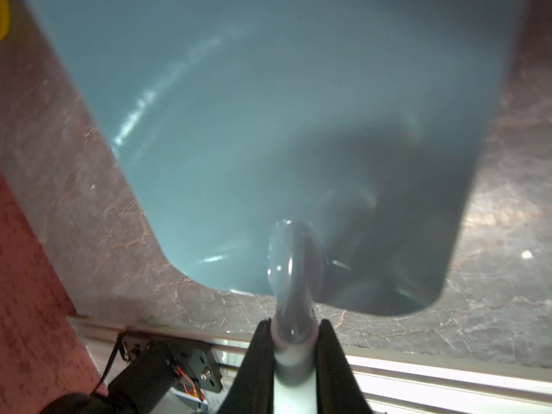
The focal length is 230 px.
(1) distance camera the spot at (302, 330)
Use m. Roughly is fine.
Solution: The depth is 0.08 meters.
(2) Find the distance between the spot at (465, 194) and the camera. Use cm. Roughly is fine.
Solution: 13 centimeters or so.
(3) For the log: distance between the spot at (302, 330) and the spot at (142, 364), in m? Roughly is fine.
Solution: About 0.35 meters apart.
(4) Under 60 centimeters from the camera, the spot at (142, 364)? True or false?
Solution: true
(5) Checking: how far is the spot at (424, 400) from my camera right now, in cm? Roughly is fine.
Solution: Close to 19 centimeters.
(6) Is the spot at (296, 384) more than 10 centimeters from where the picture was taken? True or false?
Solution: false
